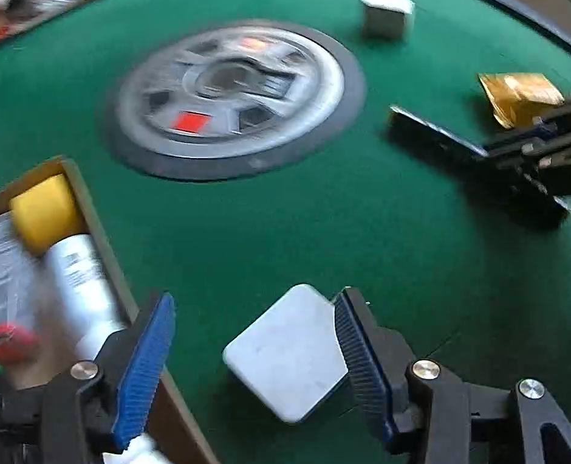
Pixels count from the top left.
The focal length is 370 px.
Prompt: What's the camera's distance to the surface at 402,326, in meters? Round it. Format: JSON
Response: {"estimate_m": 0.18}

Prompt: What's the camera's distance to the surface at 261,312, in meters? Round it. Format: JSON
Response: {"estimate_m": 0.19}

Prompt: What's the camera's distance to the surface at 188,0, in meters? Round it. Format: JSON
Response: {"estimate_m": 0.42}

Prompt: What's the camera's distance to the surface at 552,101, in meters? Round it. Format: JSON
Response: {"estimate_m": 0.23}

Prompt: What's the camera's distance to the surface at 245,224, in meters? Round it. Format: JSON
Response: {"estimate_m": 0.22}

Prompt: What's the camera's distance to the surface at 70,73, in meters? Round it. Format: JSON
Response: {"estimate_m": 0.34}

